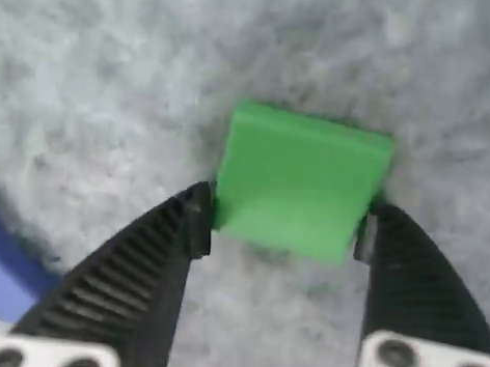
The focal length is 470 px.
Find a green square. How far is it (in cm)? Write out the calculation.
Location: (300, 175)
Endpoints: (221, 165), (369, 202)
Span in pixels = sqrt((369 - 221)^2 + (202 - 165)^2) = 153 px
Real span: about 3.6 cm
Depth = focal length * real span / span in pixels = 470 * 3.6 / 153 = 11.1 cm
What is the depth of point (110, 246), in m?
0.098
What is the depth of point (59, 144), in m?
0.116
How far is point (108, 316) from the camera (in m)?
0.083
